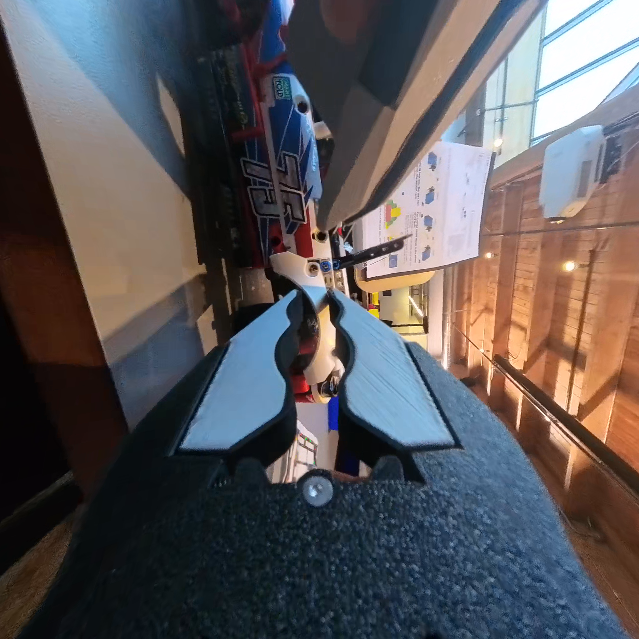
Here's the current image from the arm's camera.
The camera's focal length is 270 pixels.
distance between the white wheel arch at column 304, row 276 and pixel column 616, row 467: 4103 mm
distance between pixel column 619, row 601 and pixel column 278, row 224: 5060 mm
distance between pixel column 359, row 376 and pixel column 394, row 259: 616 mm
